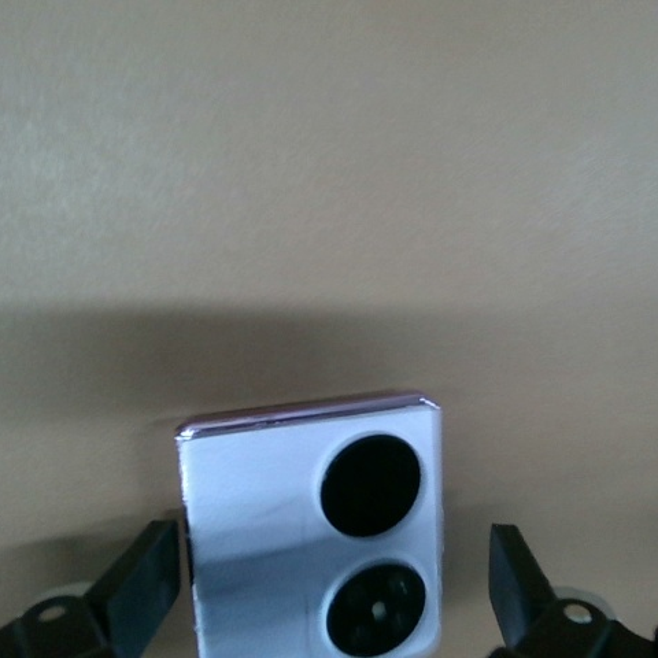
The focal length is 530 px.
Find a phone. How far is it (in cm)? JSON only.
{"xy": [314, 514], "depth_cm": 14.4}
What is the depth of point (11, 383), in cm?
13.8
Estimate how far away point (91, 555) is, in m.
0.149
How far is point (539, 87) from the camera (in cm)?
17.6
